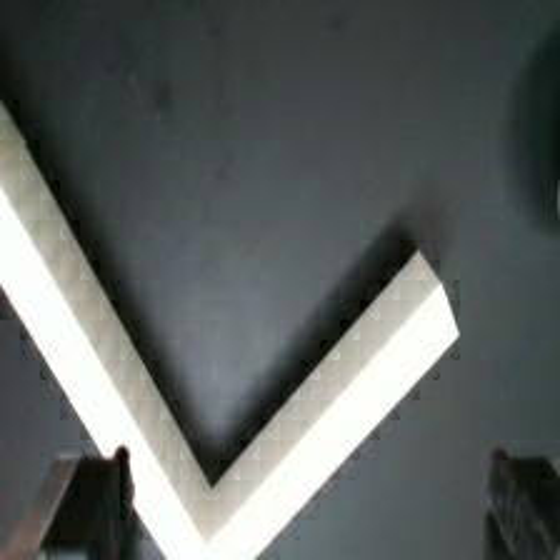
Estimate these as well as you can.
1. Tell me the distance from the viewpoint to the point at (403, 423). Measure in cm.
25 cm, roughly.
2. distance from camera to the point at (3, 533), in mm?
That's 245 mm.
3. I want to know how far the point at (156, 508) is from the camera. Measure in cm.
Somewhere near 21 cm.
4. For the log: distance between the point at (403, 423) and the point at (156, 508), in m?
~0.15 m
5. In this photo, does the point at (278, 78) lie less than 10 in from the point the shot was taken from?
yes
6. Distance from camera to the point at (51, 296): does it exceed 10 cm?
yes
